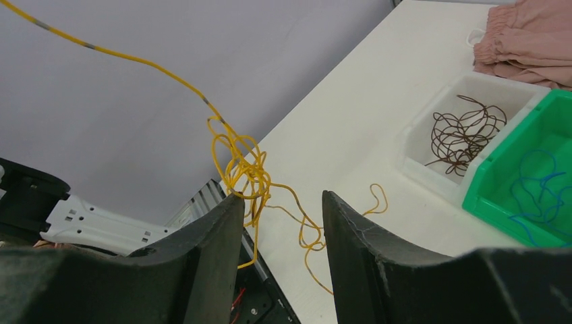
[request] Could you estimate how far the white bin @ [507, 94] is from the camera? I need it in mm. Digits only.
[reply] 412
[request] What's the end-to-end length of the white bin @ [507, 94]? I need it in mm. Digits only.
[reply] 186
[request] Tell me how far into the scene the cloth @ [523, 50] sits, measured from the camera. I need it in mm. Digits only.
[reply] 425
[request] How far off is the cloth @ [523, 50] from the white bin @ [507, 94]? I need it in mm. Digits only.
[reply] 75
